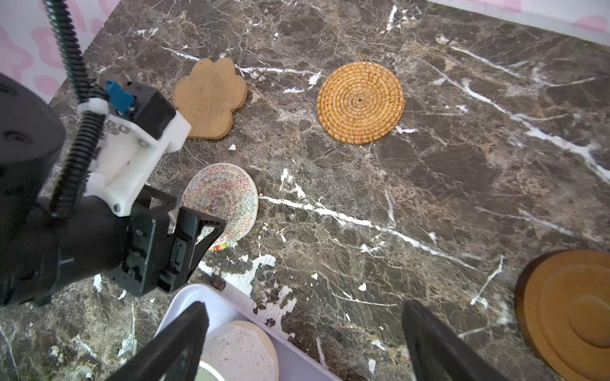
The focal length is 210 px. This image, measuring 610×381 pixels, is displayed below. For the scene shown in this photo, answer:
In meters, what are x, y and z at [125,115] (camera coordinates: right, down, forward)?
(-0.131, -0.052, 0.158)

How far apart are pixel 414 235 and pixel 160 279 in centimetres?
24.9

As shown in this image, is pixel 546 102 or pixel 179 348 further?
pixel 546 102

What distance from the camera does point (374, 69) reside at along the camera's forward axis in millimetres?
274

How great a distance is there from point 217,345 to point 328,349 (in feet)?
0.379

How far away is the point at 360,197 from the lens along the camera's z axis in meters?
0.249

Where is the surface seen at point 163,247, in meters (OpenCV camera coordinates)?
(-0.112, 0.043, 0.172)

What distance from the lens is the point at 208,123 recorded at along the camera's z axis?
0.300 m

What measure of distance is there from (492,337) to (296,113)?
305mm

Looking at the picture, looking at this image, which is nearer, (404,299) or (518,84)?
(404,299)

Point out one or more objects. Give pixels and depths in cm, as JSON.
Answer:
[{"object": "tan flower coaster", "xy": [211, 98], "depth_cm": 30.8}]

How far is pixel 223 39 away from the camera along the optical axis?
13.28 inches

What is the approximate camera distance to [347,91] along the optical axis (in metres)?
0.274

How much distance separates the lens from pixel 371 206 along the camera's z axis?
0.244 meters

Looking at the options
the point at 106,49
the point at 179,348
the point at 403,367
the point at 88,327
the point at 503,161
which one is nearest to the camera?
the point at 179,348

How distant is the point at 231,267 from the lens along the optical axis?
261mm

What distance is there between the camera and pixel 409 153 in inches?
9.79

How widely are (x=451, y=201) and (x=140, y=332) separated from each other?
0.394 m
